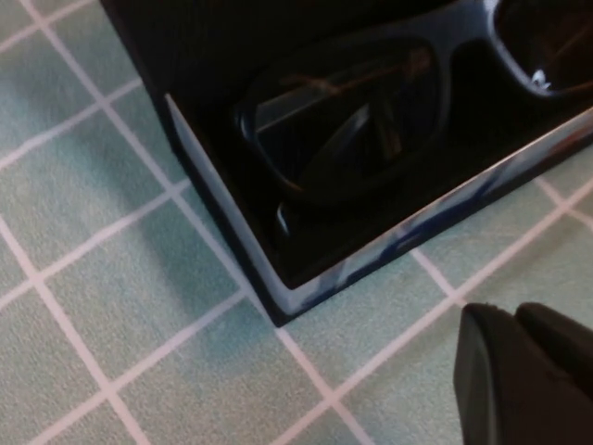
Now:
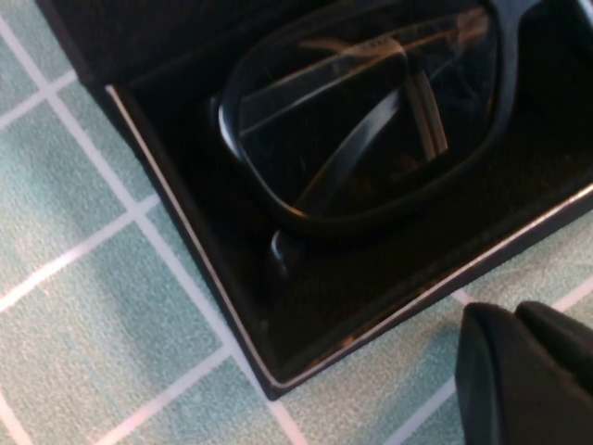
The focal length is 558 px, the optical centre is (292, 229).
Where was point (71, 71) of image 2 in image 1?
[122, 88]
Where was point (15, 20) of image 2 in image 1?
[76, 49]
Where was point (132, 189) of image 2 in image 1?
[169, 175]
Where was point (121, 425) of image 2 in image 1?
[164, 346]
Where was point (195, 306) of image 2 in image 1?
[220, 260]
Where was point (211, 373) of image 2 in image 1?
[232, 308]
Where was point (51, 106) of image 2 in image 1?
[106, 113]
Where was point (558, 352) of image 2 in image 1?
on the gripper
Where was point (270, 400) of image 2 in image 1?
[277, 327]
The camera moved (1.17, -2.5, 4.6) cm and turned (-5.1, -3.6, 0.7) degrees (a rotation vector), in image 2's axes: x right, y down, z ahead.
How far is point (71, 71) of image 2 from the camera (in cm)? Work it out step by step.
In image 1: (122, 88)
Lens distortion: small
Corrected for the turn = (122, 88) rotated by (5.1, 3.6, -0.7) degrees = (154, 39)
Shift in x = 154 - 71 = 83 px
Pixels from centre = 154 - 292 = -138 px
Depth = (focal length · move right - pixels from centre · move ahead) / shift = (558 · 1.17 - (-138) · 4.6) / 83 = (652.86 - (-634.8)) / 83 = 1287.66 / 83 = 15.5 cm
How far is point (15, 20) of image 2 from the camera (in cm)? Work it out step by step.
In image 1: (76, 49)
Lens distortion: small
Corrected for the turn = (76, 49) rotated by (5.1, 3.6, -0.7) degrees = (107, 0)
Shift in x = 107 - 15 = 92 px
Pixels from centre = 107 - 292 = -185 px
Depth = (focal length · move right - pixels from centre · move ahead) / shift = (558 · 1.17 - (-185) · 4.6) / 92 = (652.86 - (-851)) / 92 = 1503.86 / 92 = 16.3 cm
